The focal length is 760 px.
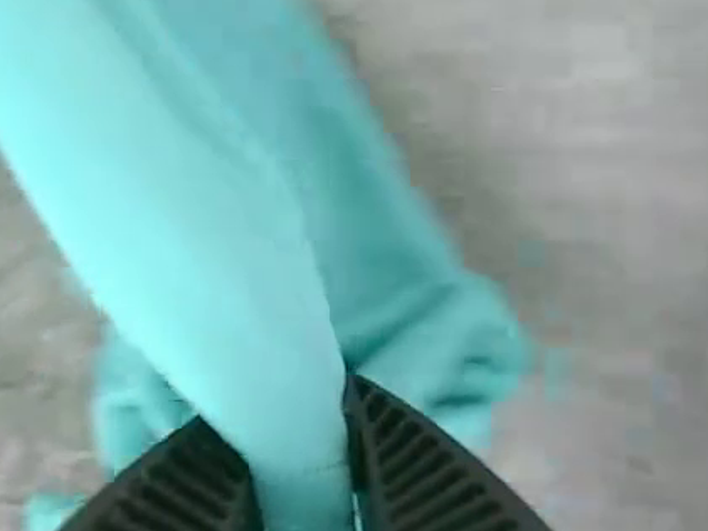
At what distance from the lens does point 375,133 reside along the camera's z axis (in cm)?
20.9

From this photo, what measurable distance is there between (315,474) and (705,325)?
0.16 meters

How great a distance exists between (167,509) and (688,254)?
185mm

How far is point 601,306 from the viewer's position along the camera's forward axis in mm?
229

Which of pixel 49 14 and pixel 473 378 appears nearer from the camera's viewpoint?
pixel 49 14

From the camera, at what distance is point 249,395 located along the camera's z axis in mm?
113

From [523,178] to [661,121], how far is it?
44 mm

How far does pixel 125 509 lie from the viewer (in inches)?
3.76

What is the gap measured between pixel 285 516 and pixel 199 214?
0.05 metres

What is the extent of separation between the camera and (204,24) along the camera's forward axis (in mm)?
191

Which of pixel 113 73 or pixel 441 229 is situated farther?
pixel 441 229

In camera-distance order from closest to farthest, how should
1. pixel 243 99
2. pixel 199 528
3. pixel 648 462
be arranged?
pixel 199 528, pixel 243 99, pixel 648 462

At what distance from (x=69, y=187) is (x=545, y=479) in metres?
0.18

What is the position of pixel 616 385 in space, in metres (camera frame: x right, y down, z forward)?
(0.081, 0.037, 0.233)

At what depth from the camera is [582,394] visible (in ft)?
0.76

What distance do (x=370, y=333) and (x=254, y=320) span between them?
0.320 feet

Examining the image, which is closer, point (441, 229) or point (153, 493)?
point (153, 493)

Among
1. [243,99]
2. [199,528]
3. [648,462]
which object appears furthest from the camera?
[648,462]

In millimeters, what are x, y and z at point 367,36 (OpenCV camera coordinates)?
(4, -64, 211)

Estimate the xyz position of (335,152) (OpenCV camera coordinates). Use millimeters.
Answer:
(-5, -30, 202)

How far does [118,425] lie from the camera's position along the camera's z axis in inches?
8.54

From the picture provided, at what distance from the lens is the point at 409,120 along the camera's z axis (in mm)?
215

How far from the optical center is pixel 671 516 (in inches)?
9.44
